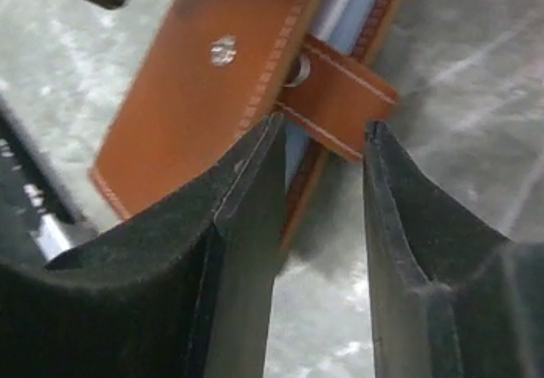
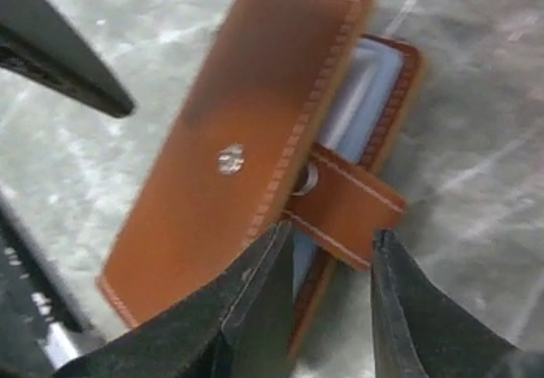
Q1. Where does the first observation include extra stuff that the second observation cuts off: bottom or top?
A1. bottom

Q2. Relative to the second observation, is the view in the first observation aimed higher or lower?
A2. lower

